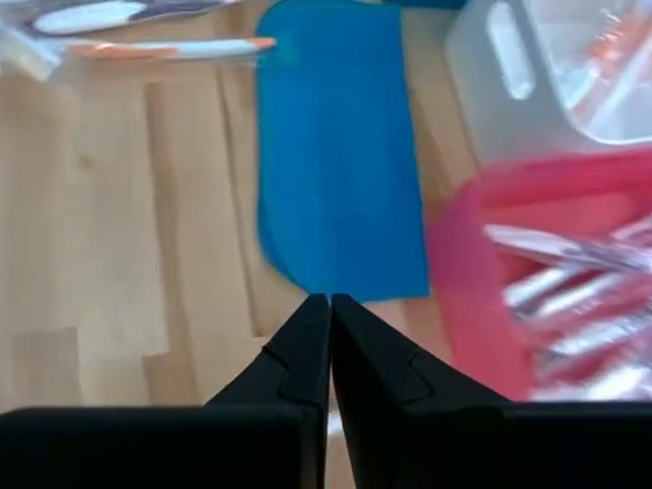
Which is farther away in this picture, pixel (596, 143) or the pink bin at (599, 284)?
The pink bin at (599, 284), it's more distant.

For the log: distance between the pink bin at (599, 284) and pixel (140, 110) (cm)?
29.5 centimetres or so.

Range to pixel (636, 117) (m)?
It's 0.344 metres away.

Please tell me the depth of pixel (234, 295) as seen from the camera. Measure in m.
Close to 0.237 metres.

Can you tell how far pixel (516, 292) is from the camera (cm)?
27.2 centimetres.

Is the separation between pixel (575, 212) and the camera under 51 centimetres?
yes

